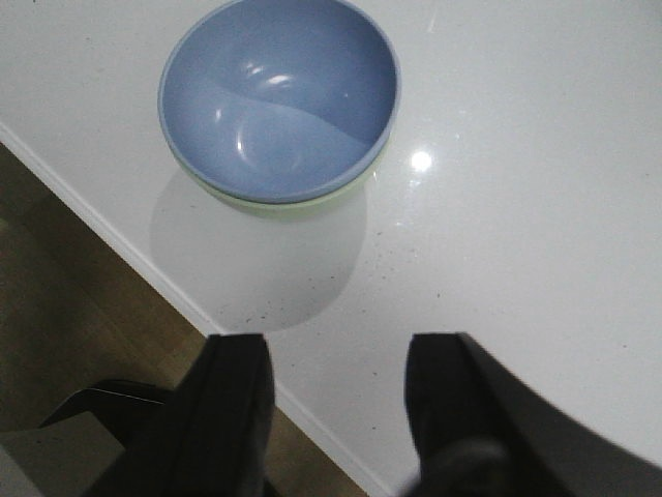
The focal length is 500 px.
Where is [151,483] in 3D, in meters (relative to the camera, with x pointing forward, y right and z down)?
(0.068, -0.025, 0.033)

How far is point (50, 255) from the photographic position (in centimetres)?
109.5

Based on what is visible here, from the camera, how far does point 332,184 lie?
25.9cm

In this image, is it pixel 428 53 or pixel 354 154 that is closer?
pixel 354 154

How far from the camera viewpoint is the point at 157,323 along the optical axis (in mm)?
1022

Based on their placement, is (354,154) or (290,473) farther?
(290,473)

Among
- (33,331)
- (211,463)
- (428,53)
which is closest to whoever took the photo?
(211,463)

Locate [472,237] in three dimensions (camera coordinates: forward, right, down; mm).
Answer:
(318, 86, 0)

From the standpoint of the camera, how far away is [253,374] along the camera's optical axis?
90 millimetres

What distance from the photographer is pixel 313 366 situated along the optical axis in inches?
11.34

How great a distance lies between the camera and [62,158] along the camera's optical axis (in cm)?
35.2

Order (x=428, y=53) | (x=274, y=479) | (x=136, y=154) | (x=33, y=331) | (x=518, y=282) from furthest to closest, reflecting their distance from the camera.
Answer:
1. (x=33, y=331)
2. (x=274, y=479)
3. (x=428, y=53)
4. (x=136, y=154)
5. (x=518, y=282)

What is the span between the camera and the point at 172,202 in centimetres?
33.6

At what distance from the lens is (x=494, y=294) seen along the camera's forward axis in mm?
302

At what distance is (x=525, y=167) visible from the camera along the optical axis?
0.34 meters

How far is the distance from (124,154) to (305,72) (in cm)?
13.7

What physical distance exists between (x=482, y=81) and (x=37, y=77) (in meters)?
0.33

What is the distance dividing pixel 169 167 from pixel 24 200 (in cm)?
99.9

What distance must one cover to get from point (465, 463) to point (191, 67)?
0.28 metres

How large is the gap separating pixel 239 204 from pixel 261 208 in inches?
0.49

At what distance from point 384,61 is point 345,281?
0.427 ft

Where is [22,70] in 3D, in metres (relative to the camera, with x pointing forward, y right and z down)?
(0.387, -0.237, -0.126)

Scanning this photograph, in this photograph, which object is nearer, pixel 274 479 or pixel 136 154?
pixel 136 154
